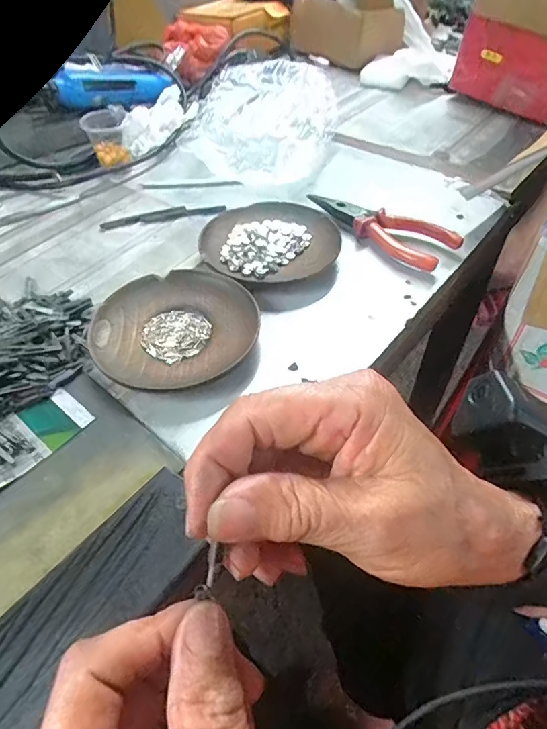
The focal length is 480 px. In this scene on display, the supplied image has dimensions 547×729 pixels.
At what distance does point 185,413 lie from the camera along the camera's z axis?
0.297 meters

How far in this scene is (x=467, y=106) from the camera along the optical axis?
632mm

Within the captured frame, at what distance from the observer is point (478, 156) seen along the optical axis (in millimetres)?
534

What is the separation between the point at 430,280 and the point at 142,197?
11.47 inches

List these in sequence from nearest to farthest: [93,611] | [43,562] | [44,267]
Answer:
[93,611] < [43,562] < [44,267]

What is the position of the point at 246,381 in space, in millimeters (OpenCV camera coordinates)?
(-18, 11, 313)

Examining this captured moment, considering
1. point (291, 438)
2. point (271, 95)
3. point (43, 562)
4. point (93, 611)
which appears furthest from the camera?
point (271, 95)

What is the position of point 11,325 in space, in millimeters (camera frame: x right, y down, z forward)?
(-178, -26, 324)

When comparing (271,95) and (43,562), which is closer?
(43,562)

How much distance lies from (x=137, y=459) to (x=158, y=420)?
2.8 centimetres

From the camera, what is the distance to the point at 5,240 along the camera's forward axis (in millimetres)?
430

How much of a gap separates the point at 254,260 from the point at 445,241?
0.164 meters

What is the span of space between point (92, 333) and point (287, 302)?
0.144 metres

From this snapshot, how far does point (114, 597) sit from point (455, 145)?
0.564 m

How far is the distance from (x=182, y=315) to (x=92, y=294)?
0.281 ft

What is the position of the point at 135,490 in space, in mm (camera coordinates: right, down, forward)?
(-76, 69, 263)

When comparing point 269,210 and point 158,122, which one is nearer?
point 269,210

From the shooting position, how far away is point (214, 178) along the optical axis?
19.13 inches

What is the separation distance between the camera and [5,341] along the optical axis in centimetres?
31.5

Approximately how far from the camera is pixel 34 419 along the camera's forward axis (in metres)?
0.291

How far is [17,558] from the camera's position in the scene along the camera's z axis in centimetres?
23.6

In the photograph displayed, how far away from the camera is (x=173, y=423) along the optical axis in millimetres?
291

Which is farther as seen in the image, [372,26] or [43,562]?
[372,26]
